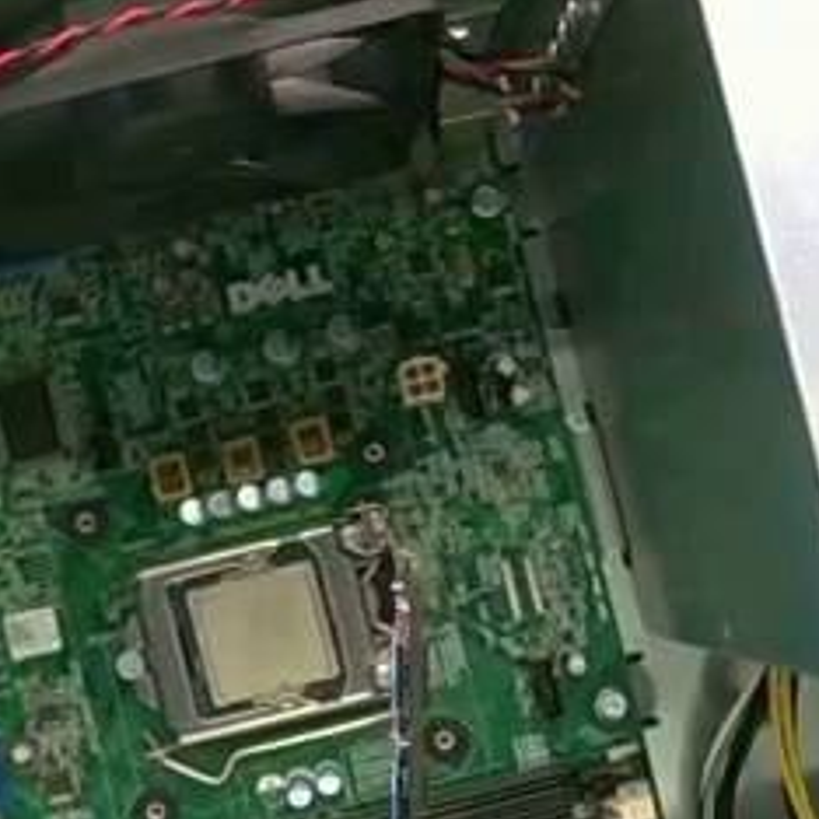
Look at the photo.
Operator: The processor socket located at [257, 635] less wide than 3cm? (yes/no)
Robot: No
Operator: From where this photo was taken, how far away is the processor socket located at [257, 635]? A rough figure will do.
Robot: Estimated at 14in.
